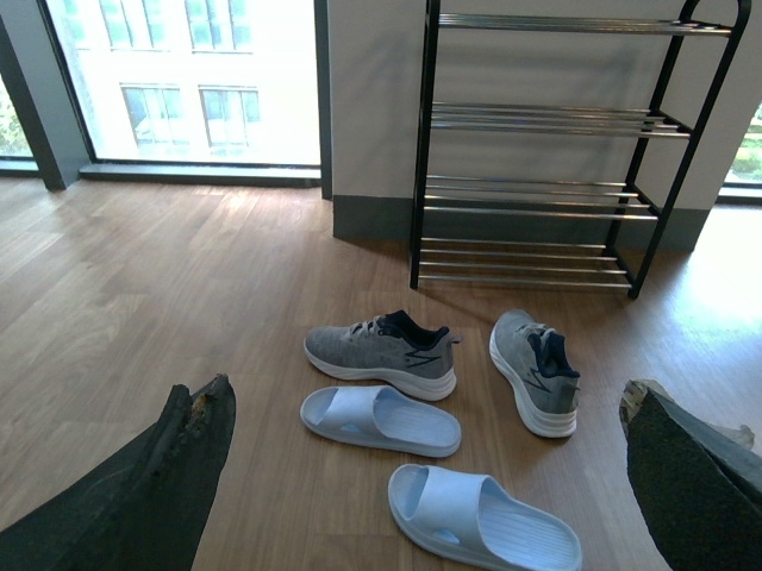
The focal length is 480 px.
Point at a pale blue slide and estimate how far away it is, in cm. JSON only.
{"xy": [374, 416], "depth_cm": 69.1}
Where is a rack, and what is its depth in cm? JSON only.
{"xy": [573, 264], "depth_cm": 117.3}
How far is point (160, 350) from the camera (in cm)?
87.4
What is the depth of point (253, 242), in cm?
124.1
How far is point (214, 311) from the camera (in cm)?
97.7
